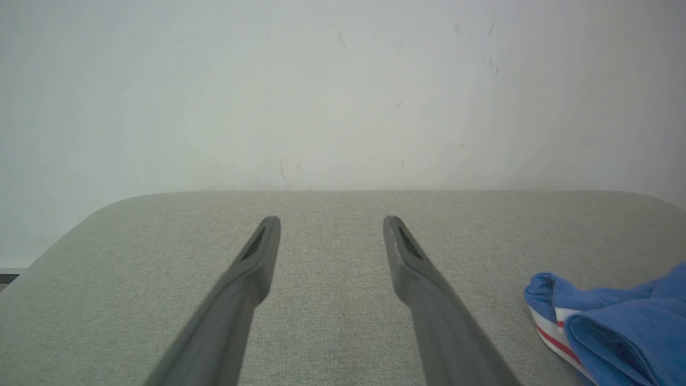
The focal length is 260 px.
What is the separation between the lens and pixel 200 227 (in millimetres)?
343

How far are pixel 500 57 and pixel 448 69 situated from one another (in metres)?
0.099

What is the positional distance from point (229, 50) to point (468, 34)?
0.418 metres

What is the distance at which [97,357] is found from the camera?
0.642 feet

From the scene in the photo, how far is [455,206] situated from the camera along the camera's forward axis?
0.371 metres

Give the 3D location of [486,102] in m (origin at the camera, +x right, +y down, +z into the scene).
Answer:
(0.291, -0.167, 0.522)

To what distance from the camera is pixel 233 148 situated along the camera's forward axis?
0.545 metres

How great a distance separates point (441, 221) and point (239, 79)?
41.6cm

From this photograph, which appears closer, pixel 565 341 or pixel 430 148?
pixel 565 341

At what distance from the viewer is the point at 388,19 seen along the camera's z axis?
440mm

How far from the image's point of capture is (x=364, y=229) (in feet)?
1.073

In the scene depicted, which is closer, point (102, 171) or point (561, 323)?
point (561, 323)

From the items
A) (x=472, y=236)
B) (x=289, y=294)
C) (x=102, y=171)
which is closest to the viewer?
(x=289, y=294)

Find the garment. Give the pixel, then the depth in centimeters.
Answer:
(616, 327), 15.4 centimeters

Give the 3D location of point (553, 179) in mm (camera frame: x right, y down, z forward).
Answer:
(517, -14, 630)

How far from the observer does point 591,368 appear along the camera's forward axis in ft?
0.532

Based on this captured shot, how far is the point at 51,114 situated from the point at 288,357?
2.133 ft

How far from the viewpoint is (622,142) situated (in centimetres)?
58.8
